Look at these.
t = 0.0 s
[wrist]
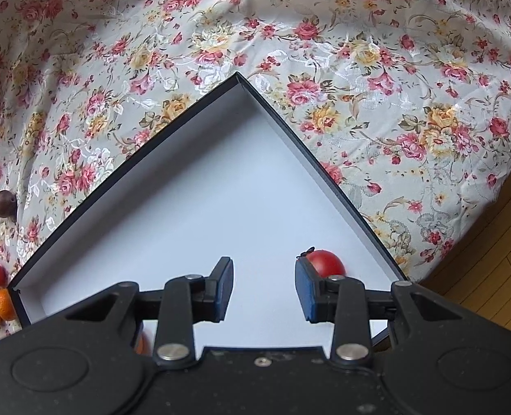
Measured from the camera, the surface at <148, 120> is 27.2 cm away.
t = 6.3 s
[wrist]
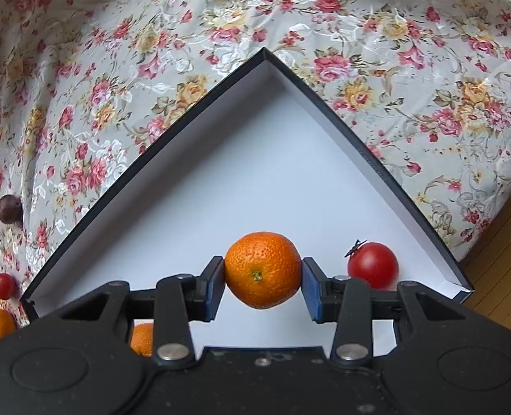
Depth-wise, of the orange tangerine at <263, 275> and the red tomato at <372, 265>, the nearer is the orange tangerine.
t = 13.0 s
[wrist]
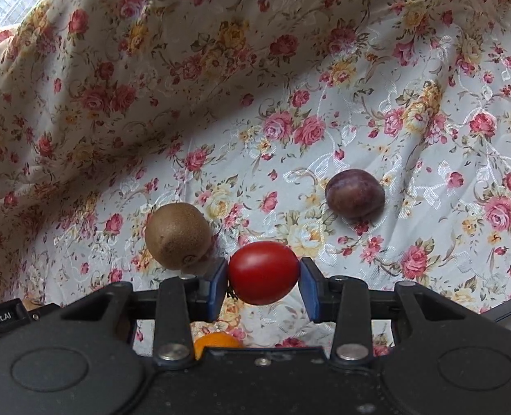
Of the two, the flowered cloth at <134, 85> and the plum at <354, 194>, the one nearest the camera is the plum.
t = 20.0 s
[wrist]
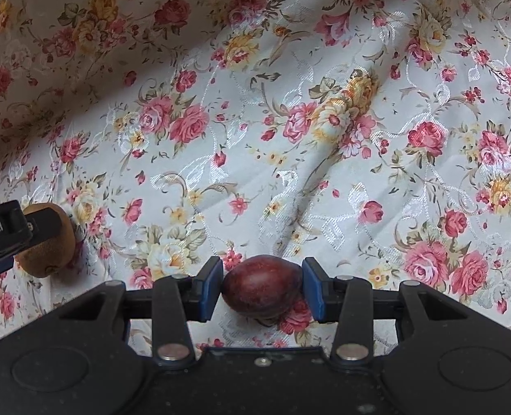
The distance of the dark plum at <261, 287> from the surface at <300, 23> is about 15.6 cm.
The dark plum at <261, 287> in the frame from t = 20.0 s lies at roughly 12.4 cm from the camera.
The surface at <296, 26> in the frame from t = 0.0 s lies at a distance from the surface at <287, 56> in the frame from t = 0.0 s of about 3.7 cm.
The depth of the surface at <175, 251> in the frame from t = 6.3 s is 23.6 cm.
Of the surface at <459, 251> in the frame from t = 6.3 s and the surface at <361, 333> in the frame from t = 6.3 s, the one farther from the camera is the surface at <459, 251> in the frame from t = 6.3 s.
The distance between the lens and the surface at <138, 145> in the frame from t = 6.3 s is 25.1 cm.
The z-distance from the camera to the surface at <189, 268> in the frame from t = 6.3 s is 23.3 cm.
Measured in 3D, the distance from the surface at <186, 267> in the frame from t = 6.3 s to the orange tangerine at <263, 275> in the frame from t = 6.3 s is 12.5 cm.
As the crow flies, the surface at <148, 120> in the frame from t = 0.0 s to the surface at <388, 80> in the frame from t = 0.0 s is 22.6 cm.
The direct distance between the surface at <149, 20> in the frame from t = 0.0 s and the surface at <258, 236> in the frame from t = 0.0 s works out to 28.4 cm.
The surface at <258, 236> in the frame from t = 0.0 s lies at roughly 23.7 cm from the camera.
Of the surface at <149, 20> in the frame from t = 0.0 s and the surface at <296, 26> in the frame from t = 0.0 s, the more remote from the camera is the surface at <149, 20> in the frame from t = 0.0 s.
